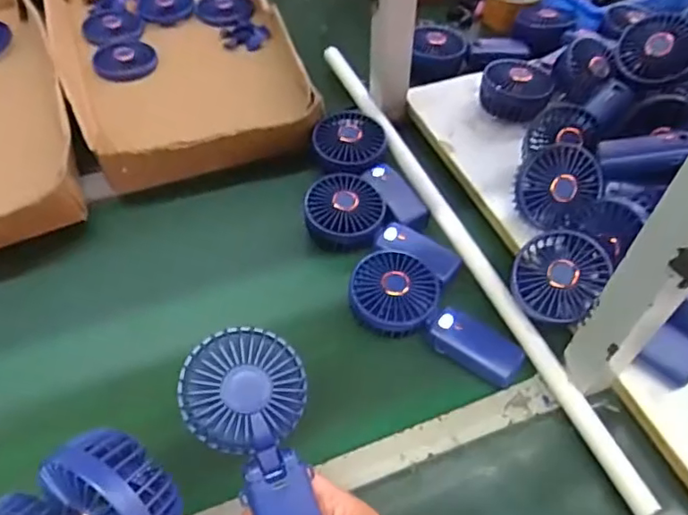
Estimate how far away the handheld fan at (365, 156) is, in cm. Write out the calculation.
Opposite edges: (311, 136), (428, 214)
Actual size ≈ 16.5 cm
Apparent size = √((428 − 311)² + (214 − 136)²) = 141 px
Focal length ≈ 560 px
Distance from the camera = focal length × actual size / apparent size = 560 × 16.5 / 141 = 65.5 cm
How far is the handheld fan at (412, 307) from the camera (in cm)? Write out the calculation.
Opposite edges: (350, 278), (524, 355)
Actual size ≈ 18.8 cm
Apparent size = √((524 − 350)² + (355 − 278)²) = 190 px
Distance from the camera = focal length × actual size / apparent size = 560 × 18.8 / 190 = 55.4 cm
